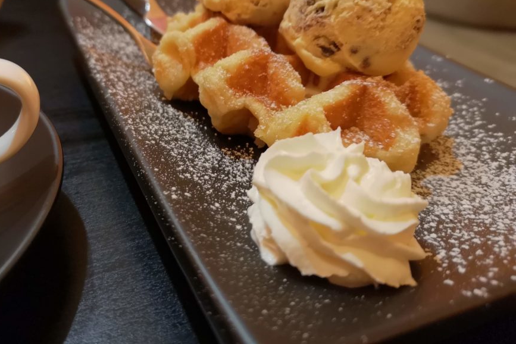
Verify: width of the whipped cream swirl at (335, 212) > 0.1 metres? No.
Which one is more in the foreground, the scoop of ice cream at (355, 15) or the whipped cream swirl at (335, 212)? The whipped cream swirl.
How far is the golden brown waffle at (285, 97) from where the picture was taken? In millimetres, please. Roughly 262 millimetres.
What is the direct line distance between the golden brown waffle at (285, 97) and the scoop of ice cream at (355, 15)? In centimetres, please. Roughly 3.8 centimetres.
